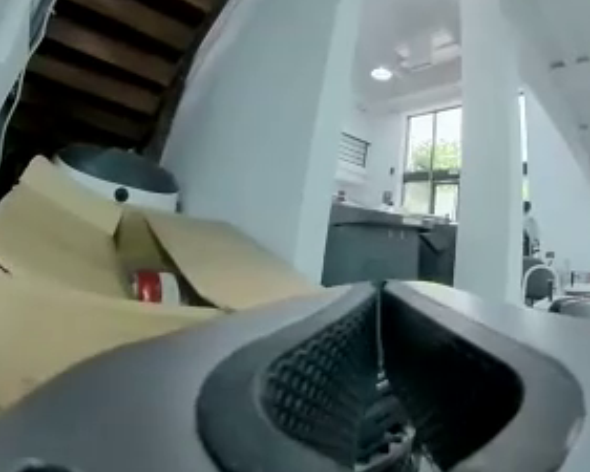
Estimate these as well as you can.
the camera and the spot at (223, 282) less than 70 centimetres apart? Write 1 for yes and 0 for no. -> 1
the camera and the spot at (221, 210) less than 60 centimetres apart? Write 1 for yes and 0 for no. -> 0
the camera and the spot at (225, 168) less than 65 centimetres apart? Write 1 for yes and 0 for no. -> 0
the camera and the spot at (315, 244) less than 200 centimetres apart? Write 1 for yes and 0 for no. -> 1
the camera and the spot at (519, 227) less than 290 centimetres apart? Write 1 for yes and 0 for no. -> 1
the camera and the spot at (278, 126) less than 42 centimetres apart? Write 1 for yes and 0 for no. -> 0
